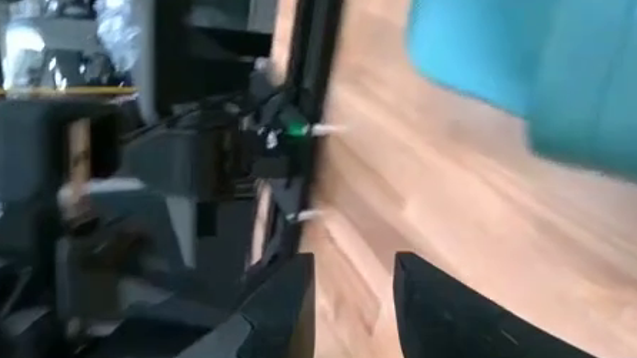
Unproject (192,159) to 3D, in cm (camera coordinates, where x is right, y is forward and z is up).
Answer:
(-12.5, 45.4, 1.9)

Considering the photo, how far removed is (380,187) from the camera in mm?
403

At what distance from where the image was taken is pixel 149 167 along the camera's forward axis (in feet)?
1.51

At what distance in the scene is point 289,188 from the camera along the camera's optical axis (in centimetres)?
53.5

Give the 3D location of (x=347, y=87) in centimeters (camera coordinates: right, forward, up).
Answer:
(2.8, 45.2, 8.8)

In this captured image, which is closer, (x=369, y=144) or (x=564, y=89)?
(x=564, y=89)

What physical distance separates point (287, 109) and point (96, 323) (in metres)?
0.35

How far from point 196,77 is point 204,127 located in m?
0.41

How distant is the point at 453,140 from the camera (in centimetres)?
31.6

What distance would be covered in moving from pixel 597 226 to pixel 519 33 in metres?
0.10

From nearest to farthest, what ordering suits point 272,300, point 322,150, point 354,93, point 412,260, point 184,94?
point 272,300 < point 412,260 < point 354,93 < point 322,150 < point 184,94

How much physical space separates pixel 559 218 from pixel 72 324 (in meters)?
0.24

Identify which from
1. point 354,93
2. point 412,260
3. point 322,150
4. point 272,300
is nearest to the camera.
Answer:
point 272,300

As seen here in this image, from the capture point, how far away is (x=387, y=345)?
15.77 inches

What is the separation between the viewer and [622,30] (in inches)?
6.02

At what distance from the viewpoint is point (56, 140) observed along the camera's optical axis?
17.8 centimetres

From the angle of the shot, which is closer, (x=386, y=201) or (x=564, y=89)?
(x=564, y=89)

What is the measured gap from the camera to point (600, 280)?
22.3 cm

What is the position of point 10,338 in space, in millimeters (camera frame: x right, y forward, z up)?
(-116, 169, -60)

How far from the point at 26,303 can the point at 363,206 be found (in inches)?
11.72

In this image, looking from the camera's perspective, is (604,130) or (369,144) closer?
(604,130)

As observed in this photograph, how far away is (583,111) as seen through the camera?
0.16 metres

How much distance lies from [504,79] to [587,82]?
76 mm
